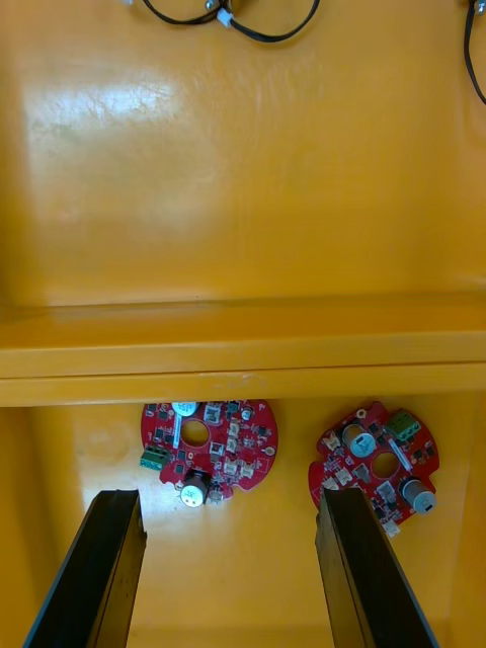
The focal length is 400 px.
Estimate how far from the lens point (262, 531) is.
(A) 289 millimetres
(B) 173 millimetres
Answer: A
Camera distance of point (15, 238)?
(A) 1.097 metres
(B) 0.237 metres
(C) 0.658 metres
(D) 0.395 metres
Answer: B
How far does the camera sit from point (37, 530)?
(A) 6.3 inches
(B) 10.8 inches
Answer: B
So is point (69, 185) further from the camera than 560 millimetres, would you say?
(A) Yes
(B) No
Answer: B
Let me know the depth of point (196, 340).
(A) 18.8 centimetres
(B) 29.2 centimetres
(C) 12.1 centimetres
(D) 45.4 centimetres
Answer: A
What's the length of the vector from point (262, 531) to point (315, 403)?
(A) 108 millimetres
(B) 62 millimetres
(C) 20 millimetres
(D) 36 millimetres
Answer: A
